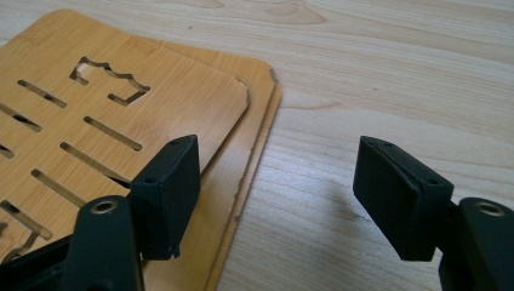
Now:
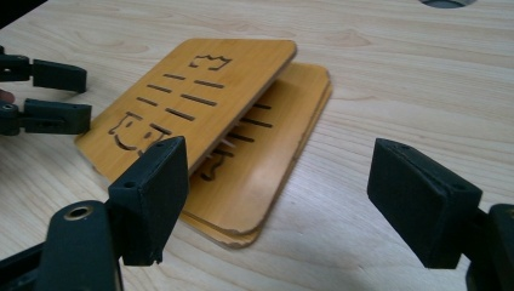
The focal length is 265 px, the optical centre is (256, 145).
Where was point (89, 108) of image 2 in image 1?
moved
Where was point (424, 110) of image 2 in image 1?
[404, 123]
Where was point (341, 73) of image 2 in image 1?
[291, 66]
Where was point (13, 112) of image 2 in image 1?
moved
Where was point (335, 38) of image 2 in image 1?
[278, 11]
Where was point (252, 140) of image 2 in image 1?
hidden
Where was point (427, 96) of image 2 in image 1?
[404, 100]
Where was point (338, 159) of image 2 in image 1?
[300, 208]
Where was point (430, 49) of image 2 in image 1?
[399, 30]
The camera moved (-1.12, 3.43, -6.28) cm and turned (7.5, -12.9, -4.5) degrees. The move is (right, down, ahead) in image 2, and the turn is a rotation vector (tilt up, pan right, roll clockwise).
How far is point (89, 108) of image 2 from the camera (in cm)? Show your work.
Same point in image 1: it moved, so can't triangulate
Estimated depth ≈ 19.6 cm
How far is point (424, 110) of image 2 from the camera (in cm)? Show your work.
Same point in image 1: (404, 123)
Lens distortion: small
Without the rotation = (404, 123) rotated by (-7.5, 12.9, 4.5) degrees = (496, 173)
Shift in x = 496 − 424 = 72 px
Pixels from centre = 496 − 256 = 240 px
Depth = (focal length × move right − pixels from centre × move ahead) ÷ shift = (265 × (-1.12) − 240 × (-6.28)) ÷ 72 = (-296.8 − (-1507.2)) ÷ 72 = 1210.4 ÷ 72 = 16.8 cm
